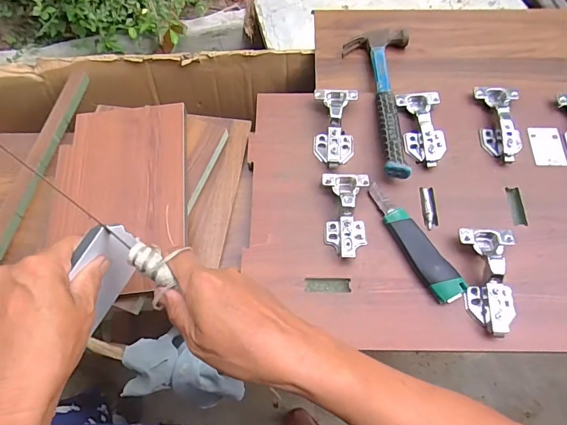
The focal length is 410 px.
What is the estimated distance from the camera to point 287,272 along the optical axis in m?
0.49

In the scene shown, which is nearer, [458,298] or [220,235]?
[458,298]

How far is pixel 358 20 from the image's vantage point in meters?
0.66

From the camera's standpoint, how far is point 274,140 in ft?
1.85

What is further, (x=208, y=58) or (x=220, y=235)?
(x=208, y=58)

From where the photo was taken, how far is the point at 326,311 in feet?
1.57

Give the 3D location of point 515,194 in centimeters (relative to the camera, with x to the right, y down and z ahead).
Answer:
(29.4, -2.3, 51.9)

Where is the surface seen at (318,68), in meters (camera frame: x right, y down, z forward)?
(0.054, -0.220, 0.627)

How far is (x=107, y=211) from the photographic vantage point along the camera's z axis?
497 millimetres

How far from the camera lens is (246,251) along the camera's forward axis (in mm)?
500

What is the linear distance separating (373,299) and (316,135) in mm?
229

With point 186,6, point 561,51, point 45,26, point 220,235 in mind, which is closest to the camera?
point 220,235

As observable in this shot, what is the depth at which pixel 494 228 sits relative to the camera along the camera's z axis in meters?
0.49

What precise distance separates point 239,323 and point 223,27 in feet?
4.29

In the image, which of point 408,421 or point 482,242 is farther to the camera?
point 482,242

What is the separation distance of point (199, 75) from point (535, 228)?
1.754 ft

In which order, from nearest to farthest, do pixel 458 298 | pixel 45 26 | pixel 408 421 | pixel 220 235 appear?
pixel 408 421, pixel 458 298, pixel 220 235, pixel 45 26

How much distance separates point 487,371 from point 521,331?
0.59m

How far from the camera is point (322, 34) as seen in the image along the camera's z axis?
647 mm

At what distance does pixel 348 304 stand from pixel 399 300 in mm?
58

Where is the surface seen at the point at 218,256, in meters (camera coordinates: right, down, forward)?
(-0.081, 0.055, 0.511)

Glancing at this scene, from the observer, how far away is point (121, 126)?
1.796 ft

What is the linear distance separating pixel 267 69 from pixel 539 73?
40.6 centimetres
